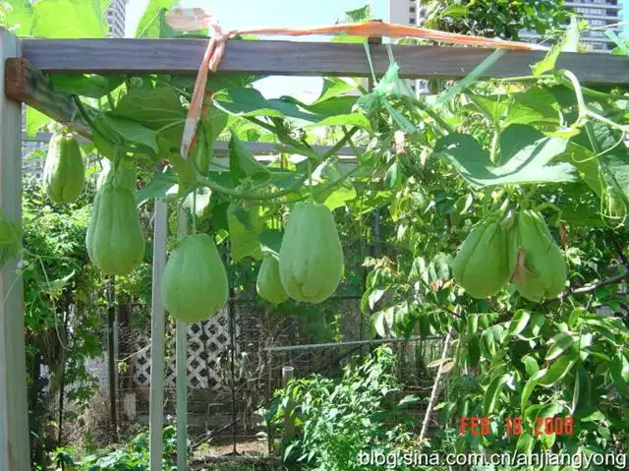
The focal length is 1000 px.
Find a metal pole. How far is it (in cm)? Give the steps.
Position in the image: (111, 357)
Edges: (111, 276), (115, 440)
Span in the image = sqrt((115 - 111)^2 + (440 - 276)^2) = 164 px
Real span ≈ 77.9 cm
Distance from the camera = focal length * real span / span in the image = 1000 * 77.9 / 164 = 475.0 cm
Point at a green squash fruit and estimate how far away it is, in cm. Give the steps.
Position in the image: (311, 254)
Edges: (311, 203), (311, 302)
Span in the image = 302 - 203 = 99 px
Real span ≈ 15.0 cm
Distance from the camera = focal length * real span / span in the image = 1000 * 15.0 / 99 = 151.5 cm
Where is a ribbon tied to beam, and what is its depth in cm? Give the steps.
Position in the image: (354, 29)
Edges: (200, 64), (540, 46)
Span in the image = sqrt((540 - 200)^2 + (64 - 46)^2) = 340 px
Real span ≈ 53.1 cm
Distance from the camera = focal length * real span / span in the image = 1000 * 53.1 / 340 = 156.2 cm
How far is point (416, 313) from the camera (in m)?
2.622
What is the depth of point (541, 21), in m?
3.755
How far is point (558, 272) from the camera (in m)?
1.462
